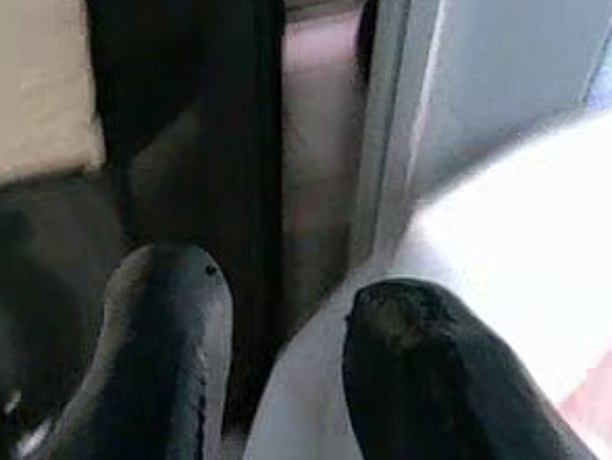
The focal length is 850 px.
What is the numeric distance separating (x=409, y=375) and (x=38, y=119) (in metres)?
0.43

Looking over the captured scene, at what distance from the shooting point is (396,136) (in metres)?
0.53

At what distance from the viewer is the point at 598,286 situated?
0.32 metres

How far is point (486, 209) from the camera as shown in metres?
0.32

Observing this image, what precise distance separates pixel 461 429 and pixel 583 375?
258mm

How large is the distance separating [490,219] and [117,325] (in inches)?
9.89

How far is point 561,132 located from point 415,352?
0.26 metres

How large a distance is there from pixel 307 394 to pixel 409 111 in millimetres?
233

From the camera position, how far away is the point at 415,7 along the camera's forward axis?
1.502 ft

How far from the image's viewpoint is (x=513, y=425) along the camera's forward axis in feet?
0.24

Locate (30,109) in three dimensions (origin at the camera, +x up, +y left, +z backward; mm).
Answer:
(69, 157, -465)

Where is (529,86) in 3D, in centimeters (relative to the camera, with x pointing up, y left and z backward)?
(6.9, -10.6, -41.4)

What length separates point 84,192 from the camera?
0.54 m

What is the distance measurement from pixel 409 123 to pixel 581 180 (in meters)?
0.20

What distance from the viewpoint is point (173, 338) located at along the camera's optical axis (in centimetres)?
7.7

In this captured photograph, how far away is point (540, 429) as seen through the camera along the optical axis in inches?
2.85

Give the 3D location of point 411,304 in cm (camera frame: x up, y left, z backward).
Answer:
(-0.8, -1.1, -9.2)

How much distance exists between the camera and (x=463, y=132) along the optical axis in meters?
0.48
